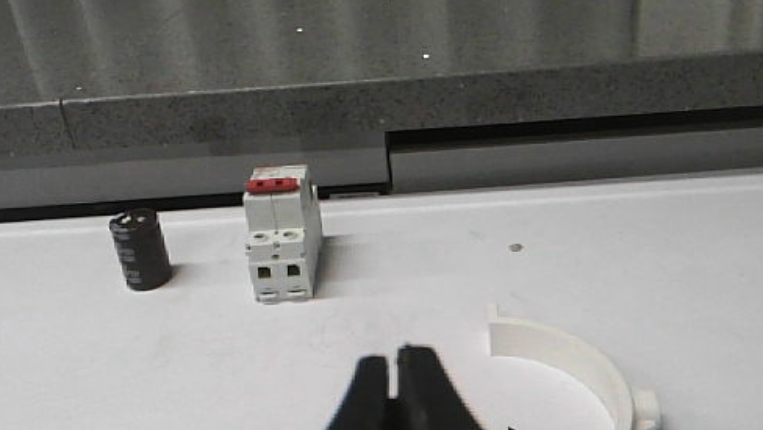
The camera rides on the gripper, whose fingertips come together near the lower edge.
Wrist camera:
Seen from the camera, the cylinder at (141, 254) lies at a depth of 492 mm.
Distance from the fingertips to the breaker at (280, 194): 354 mm.
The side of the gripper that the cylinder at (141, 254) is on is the left.
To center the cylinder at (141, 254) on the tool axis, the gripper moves 163 mm left and 133 mm down.
